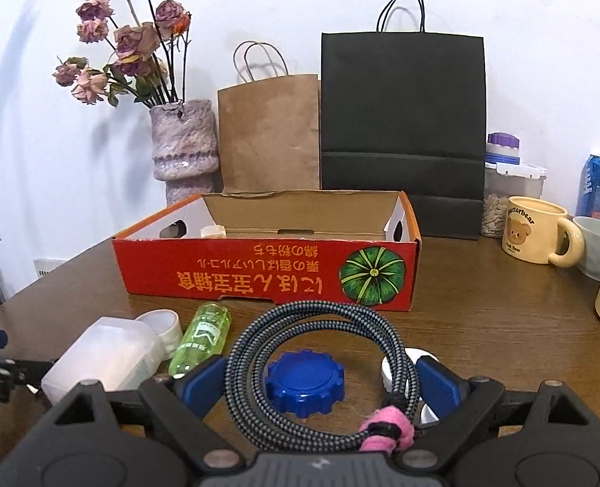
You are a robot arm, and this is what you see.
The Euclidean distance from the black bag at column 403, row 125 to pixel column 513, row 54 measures 29.3 cm.
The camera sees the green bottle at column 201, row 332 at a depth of 23.6 cm.
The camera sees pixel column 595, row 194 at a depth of 44.2 cm.
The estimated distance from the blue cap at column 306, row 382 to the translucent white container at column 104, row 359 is 14.2 cm.
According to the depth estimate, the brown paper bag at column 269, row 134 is 57.8 cm from the camera.
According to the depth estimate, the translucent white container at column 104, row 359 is 19.6 cm from the camera.
